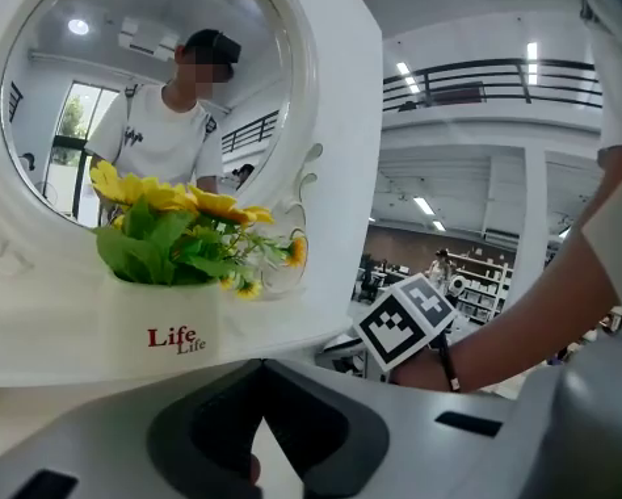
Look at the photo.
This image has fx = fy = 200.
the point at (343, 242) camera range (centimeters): 57.9
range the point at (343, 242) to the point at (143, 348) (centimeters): 53.0
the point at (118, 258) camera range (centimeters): 10.4
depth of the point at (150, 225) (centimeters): 11.3
